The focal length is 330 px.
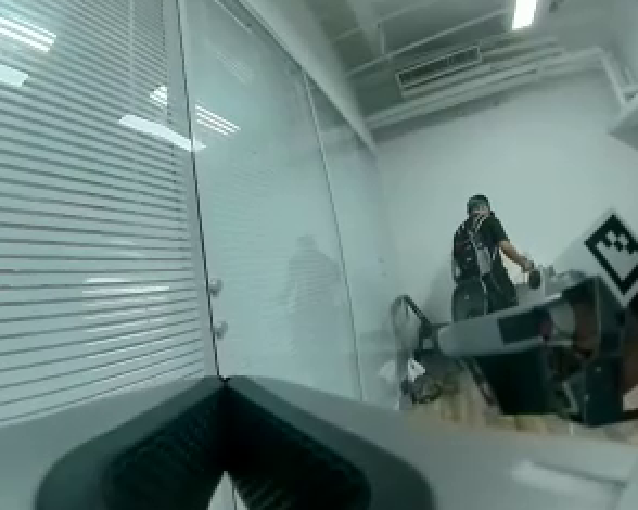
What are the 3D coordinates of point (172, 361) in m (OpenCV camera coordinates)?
(-0.288, 0.230, 0.623)

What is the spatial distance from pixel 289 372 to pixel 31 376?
2.627ft

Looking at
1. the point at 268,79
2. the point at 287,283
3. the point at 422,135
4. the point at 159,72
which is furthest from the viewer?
the point at 422,135

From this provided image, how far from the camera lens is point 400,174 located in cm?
388.4

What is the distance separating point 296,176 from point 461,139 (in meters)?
3.06

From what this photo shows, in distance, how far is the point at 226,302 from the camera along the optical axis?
816mm

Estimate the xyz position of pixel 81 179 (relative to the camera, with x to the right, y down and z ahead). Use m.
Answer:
(-0.416, -0.129, 0.465)

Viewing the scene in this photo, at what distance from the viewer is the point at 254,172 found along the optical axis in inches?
42.41

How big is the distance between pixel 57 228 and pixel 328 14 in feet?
11.18

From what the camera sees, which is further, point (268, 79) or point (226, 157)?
point (268, 79)

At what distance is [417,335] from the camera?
3.50 meters

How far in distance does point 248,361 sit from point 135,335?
1.232 ft

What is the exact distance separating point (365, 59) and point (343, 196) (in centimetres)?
248.6

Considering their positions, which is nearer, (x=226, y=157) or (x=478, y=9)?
(x=226, y=157)

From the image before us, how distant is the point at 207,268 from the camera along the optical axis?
29.95 inches

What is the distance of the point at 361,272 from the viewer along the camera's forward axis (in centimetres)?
211.9

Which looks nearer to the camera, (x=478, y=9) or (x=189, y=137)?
(x=189, y=137)

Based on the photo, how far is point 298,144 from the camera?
1.55m

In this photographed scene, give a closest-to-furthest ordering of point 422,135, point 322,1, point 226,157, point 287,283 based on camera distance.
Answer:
point 226,157, point 287,283, point 322,1, point 422,135

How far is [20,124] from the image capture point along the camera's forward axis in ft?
1.16

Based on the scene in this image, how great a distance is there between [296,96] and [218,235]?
119.2 centimetres

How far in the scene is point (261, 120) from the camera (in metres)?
1.21

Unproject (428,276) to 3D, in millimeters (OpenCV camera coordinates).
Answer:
(1208, 248, 3774)
